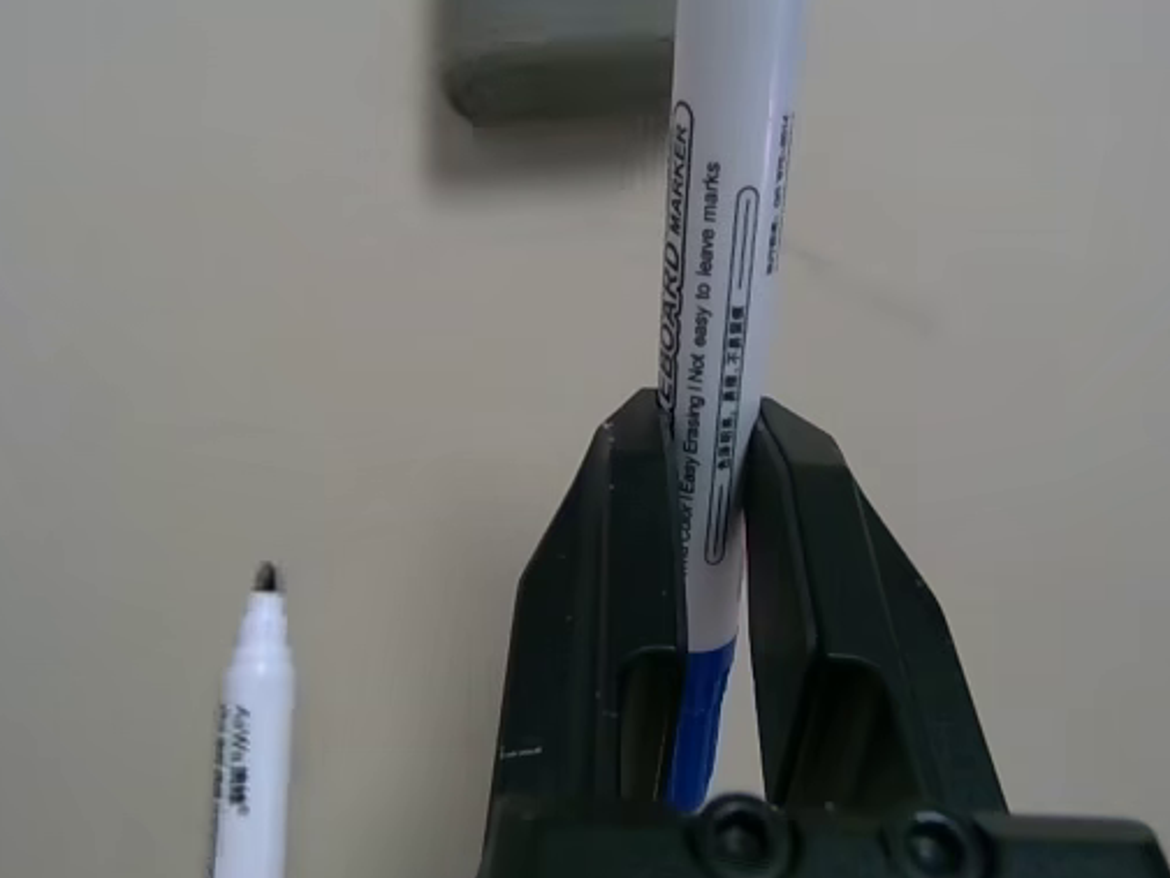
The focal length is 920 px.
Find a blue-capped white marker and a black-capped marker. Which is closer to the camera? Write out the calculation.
Blue-capped white marker: at (724, 214), depth: about 10.3 cm
Black-capped marker: at (246, 749), depth: about 17.5 cm
Comparison: 10.3 < 17.5
Answer: blue-capped white marker
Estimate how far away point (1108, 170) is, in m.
0.208
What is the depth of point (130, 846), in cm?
18.6
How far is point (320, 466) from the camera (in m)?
0.204
